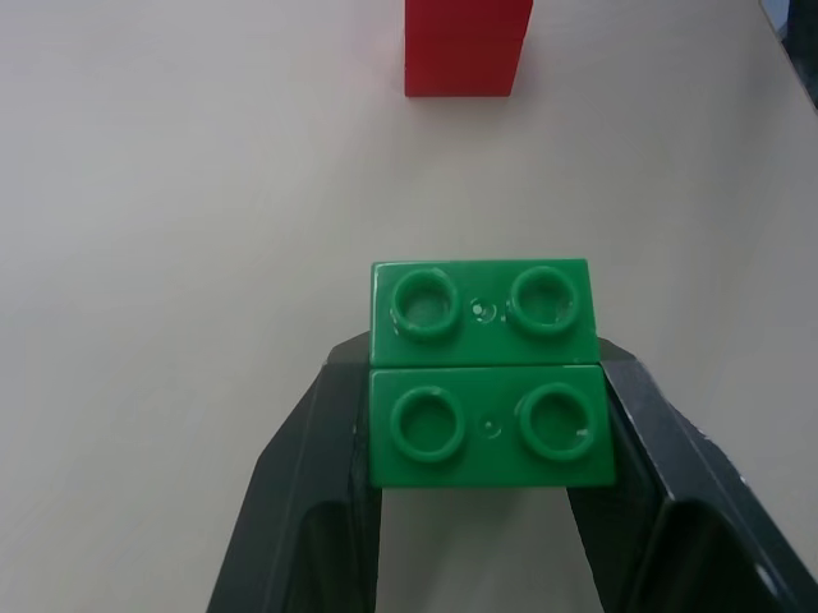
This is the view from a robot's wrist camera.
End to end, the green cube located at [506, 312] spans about 34 mm.
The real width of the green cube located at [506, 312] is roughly 16 mm.
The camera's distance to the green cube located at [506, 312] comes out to 75 mm.
